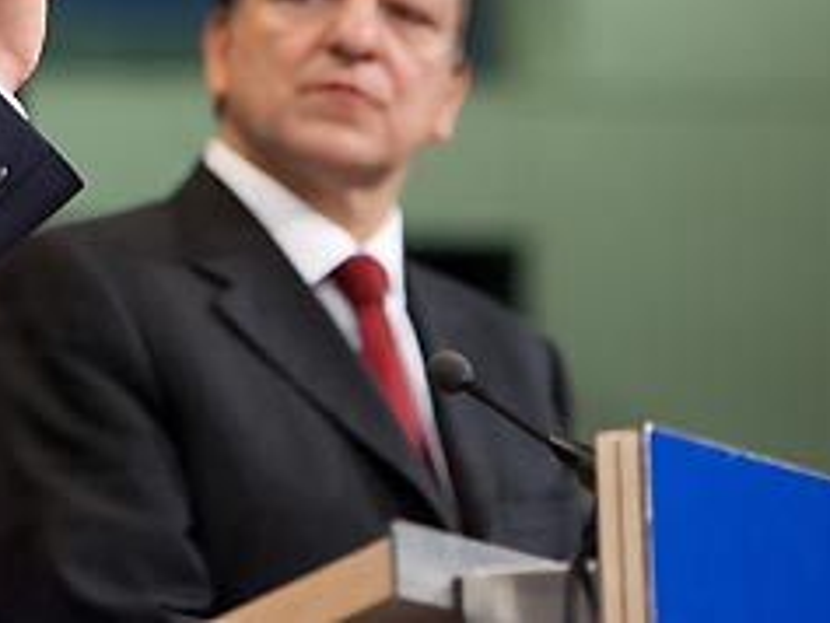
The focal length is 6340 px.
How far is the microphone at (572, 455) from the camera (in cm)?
512.5
